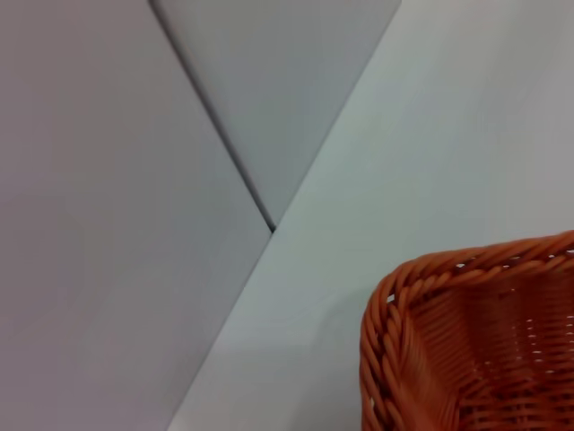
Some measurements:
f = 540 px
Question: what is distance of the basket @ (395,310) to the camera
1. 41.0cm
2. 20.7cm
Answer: 2.

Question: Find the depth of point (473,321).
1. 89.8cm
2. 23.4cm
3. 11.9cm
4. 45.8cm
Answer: 2.

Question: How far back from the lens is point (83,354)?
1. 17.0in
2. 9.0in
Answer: 2.

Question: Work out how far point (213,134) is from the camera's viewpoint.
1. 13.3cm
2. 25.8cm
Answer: 2.

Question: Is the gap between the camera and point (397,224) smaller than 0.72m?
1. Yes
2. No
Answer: 1.

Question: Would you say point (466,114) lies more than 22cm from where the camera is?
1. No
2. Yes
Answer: 2.

